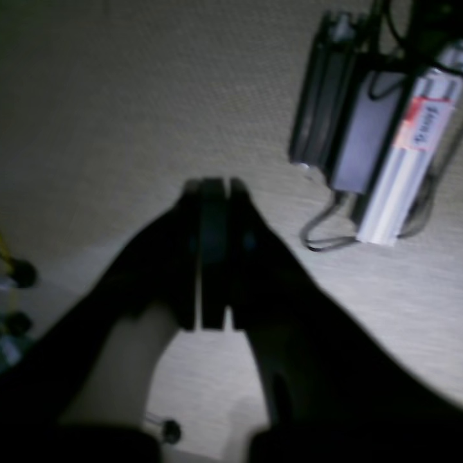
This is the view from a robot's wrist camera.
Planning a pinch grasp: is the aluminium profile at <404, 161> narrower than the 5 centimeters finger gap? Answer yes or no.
no

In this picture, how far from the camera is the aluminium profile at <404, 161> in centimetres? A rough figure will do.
58 centimeters

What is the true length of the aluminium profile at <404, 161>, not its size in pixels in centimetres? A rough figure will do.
30 centimeters

